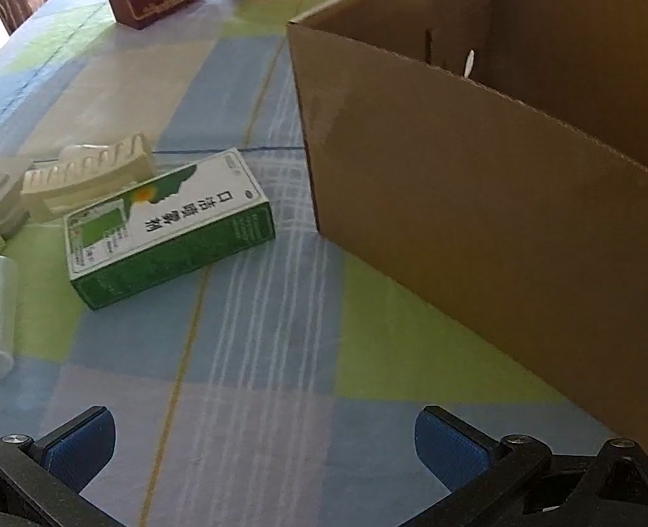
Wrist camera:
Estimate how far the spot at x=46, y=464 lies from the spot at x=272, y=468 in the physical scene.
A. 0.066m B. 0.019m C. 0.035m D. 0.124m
D
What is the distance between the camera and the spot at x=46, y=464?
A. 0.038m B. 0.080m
B
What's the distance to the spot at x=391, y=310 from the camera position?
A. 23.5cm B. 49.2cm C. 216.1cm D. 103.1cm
A
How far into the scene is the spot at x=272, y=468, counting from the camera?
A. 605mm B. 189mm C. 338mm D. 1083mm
B
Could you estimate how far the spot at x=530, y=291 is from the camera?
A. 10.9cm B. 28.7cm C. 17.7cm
C
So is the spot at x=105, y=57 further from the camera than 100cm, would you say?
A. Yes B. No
B
